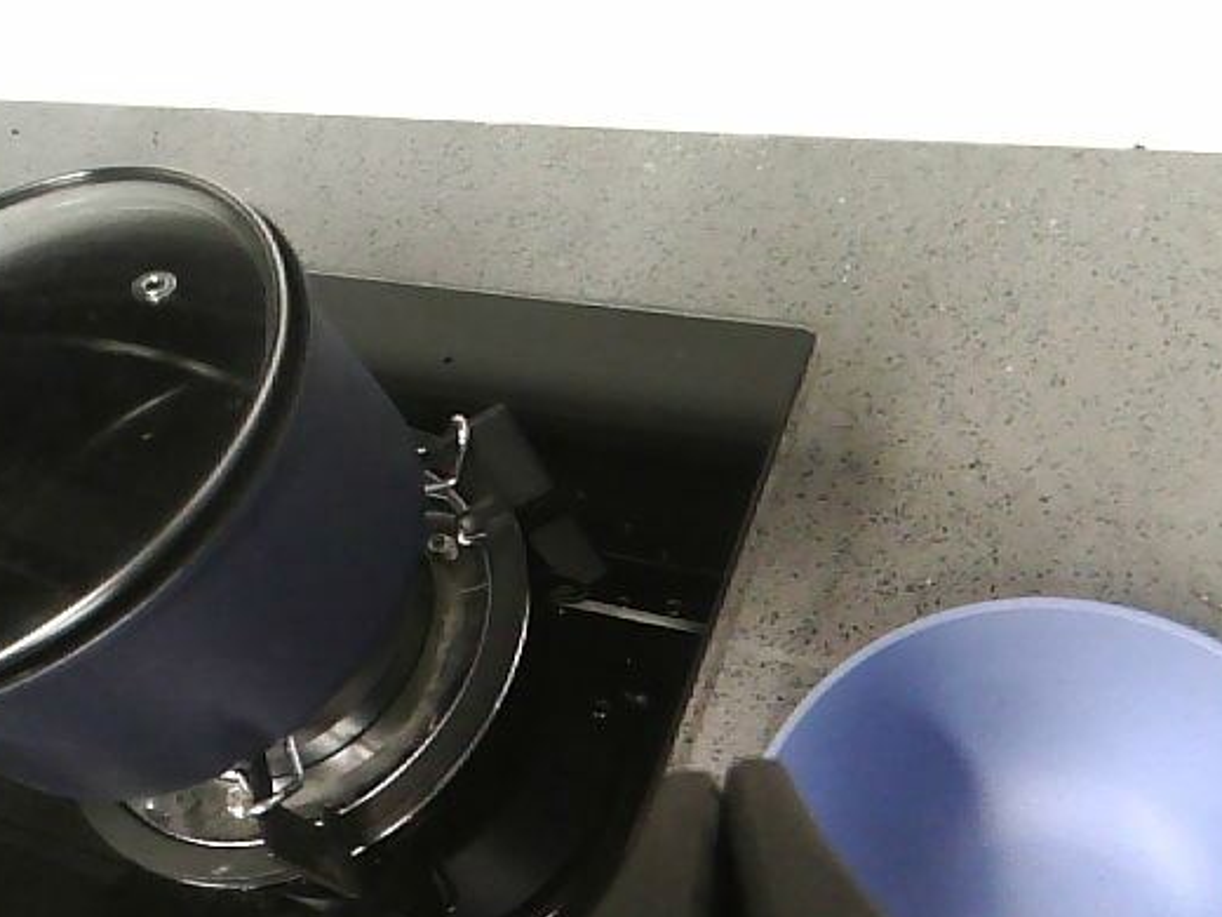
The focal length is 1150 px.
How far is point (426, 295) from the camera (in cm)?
49.6
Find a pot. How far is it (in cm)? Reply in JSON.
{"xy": [193, 471], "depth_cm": 27.2}
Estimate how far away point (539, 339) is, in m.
0.468
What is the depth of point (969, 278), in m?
0.440
